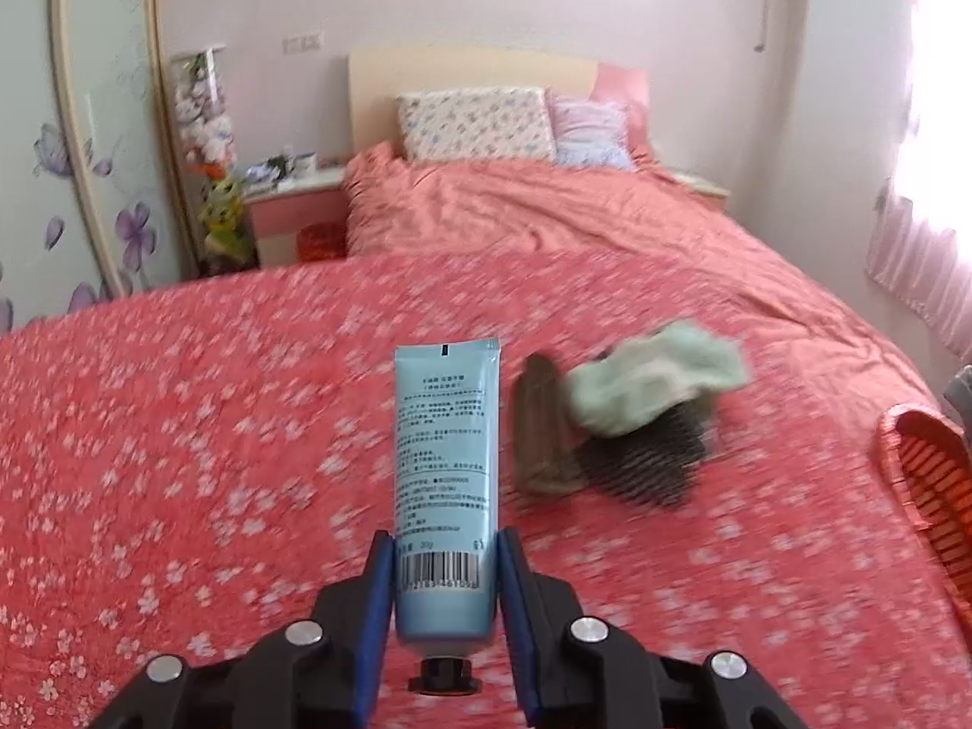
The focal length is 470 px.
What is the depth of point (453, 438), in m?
0.123
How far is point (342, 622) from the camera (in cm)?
7.8
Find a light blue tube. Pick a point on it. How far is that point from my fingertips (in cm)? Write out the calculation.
Where the fingertips would meet: pixel (445, 555), depth ≈ 13.1 cm
Light blue tube: pixel (445, 462), depth ≈ 11.9 cm
Ahead = object depth − fingertip depth = 11.9 − 13.1 = -1.2 cm
Right of the fingertips ≈ 0.0 cm
Down from the fingertips ≈ -2.7 cm
Total distance = √(ahead² + right² + down²) = √((-1.2)² + 0.0² + (-2.7)²) = 3.0 cm
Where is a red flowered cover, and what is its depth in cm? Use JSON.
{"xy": [148, 469], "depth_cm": 23.6}
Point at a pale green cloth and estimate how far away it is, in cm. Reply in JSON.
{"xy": [648, 382], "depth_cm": 23.9}
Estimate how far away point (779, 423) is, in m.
0.268
